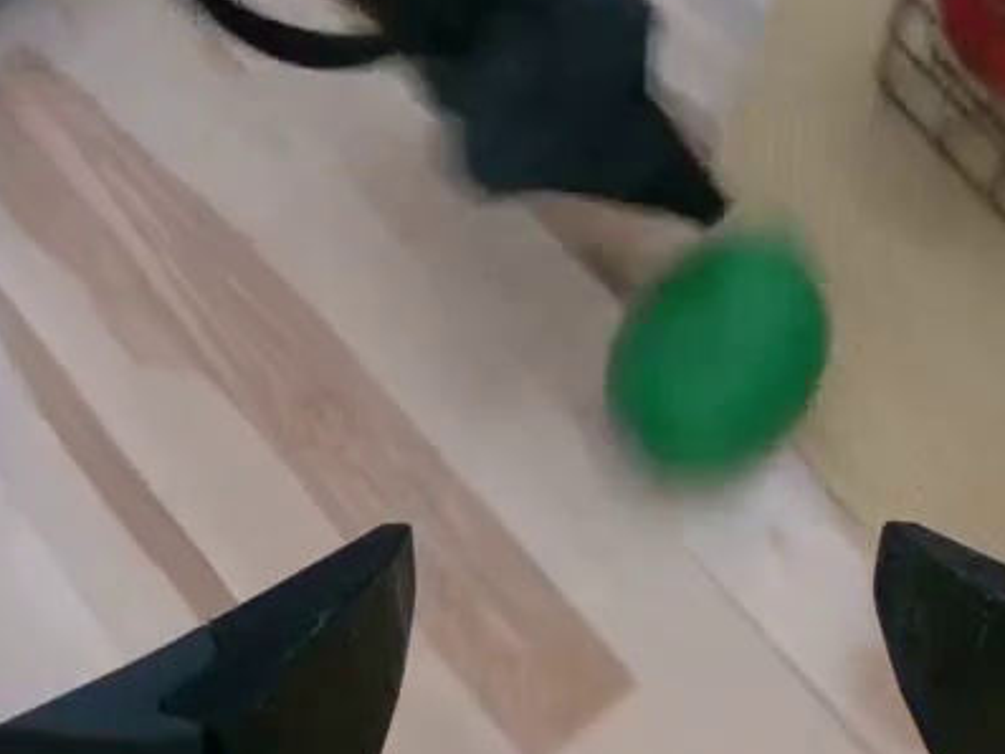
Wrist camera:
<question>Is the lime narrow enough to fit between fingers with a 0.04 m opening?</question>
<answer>no</answer>
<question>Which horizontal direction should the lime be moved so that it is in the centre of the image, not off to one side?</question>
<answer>left</answer>
